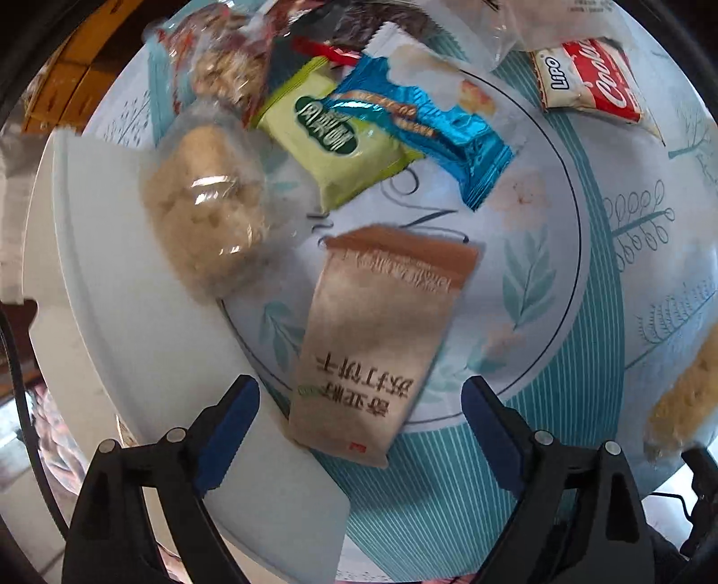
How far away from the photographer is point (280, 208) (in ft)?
0.355

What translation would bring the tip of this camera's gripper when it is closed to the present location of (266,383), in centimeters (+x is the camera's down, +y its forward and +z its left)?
(0.6, 0.4, 4.7)

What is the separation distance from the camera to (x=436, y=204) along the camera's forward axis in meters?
0.095

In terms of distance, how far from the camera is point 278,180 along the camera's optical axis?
105 mm

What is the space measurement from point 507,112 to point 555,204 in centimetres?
4.1

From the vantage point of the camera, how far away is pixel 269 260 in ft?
0.378

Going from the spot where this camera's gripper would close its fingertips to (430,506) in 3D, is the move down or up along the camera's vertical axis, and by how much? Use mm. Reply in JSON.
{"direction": "down", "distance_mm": 91}

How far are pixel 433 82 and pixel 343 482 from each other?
0.685 ft

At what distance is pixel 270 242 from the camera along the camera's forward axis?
11.3cm

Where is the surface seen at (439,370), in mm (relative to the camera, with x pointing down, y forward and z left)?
(28, 111, -35)

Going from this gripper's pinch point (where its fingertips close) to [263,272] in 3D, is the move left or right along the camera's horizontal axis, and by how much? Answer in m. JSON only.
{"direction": "left", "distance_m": 0.042}

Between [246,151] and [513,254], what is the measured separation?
0.393 feet

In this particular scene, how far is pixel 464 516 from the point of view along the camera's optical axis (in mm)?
132

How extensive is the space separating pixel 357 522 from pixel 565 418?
6.01 inches

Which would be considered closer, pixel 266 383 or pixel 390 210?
pixel 390 210

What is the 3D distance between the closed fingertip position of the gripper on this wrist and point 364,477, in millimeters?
65

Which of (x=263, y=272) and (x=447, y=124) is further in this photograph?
(x=263, y=272)

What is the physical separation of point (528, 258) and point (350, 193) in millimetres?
74

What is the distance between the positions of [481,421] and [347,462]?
0.285 feet

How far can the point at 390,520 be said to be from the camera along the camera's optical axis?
145 millimetres

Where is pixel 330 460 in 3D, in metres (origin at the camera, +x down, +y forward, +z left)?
(0.089, 0.139, 0.015)

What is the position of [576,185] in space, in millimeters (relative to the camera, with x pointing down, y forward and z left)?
(-49, 78, -90)

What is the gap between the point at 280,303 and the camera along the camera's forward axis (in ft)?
0.391

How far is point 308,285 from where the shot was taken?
114 mm
